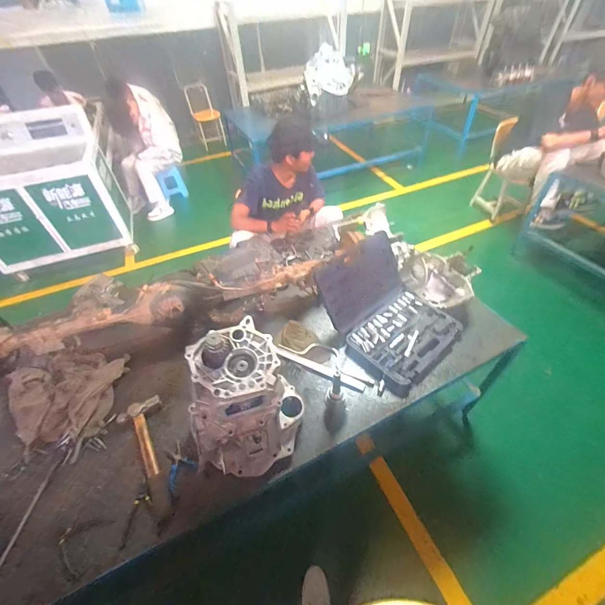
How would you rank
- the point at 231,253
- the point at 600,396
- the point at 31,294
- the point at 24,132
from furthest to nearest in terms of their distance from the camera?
1. the point at 31,294
2. the point at 24,132
3. the point at 600,396
4. the point at 231,253

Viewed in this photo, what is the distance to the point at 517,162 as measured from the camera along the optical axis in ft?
6.866

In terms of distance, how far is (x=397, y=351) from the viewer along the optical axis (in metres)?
1.050

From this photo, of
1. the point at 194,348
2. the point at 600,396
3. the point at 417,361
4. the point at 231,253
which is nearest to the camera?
the point at 194,348

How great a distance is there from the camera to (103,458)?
2.780ft

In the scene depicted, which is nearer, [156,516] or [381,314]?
[156,516]

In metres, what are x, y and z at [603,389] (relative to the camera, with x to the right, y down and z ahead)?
(1.660, 0.478, 1.637)

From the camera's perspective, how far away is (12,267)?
1.970m

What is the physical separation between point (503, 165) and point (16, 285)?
356.6 centimetres

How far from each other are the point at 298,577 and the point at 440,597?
20.82 inches

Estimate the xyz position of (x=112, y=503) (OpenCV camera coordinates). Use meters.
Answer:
(-0.492, 0.519, 0.768)

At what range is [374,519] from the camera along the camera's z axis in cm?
126.9

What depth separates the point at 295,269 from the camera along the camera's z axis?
3.845 feet

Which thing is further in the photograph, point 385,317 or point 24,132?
point 24,132

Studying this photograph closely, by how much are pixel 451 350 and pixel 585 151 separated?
1.953 m

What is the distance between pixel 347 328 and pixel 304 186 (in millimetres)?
983

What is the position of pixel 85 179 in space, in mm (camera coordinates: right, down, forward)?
(-1361, -773, 1863)

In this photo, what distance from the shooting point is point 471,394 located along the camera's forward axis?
1396 mm

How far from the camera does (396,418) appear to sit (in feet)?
4.369

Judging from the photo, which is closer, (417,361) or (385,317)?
(417,361)

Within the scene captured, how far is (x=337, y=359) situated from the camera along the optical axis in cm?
109.6

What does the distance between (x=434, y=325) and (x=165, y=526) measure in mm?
1030

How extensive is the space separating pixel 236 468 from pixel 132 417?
0.388 metres
